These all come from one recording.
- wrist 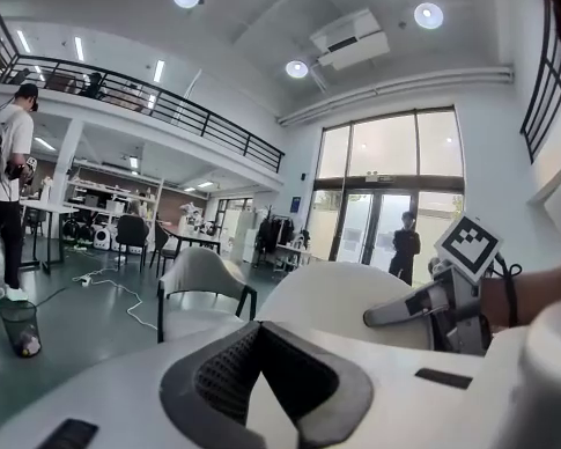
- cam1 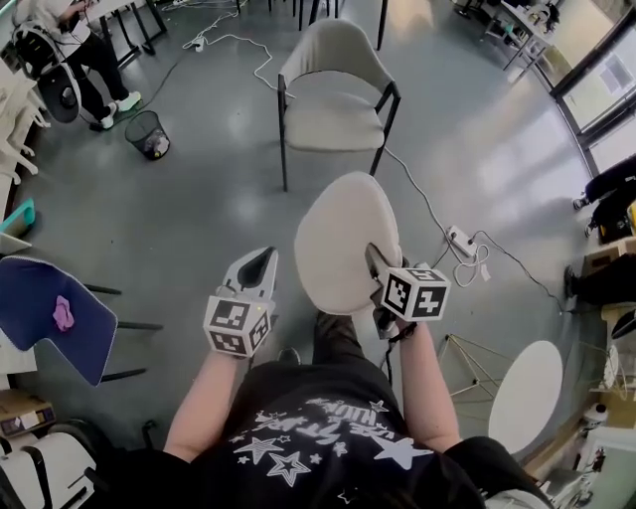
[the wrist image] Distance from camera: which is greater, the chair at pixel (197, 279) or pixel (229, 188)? pixel (229, 188)
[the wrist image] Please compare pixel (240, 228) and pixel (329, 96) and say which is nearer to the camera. pixel (329, 96)
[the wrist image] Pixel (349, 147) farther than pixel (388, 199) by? 0.81 meters
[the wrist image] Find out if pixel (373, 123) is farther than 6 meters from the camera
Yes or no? no
